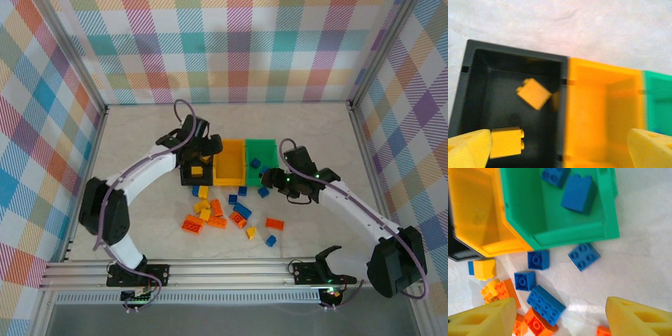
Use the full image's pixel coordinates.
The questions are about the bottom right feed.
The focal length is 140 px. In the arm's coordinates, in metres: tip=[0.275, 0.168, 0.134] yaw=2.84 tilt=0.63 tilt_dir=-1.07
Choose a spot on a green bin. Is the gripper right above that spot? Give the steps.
Green bin: pixel (538, 210)
Where the gripper would land: (599, 273)
Error right in the image ≈ -0.085 m
Error up in the image ≈ 0.096 m
Image right, in the arm's axes = (cos(yaw), sin(yaw)) = (cos(2.84), sin(2.84)) = (-0.955, 0.297)
Image up, in the arm's axes = (-sin(yaw), cos(yaw)) = (-0.297, -0.955)
Move = error right * image right + error up * image up = -0.085 * (-0.955, 0.297) + 0.096 * (-0.297, -0.955) = (0.053, -0.117) m
Target = tip + move = (0.275, 0.168) + (0.053, -0.117) = (0.328, 0.051) m
Length of the move = sqrt(0.053^2 + (-0.117)^2) = 0.128 m
Lined up (within 0.02 m)? 0.128 >= 0.02, so no
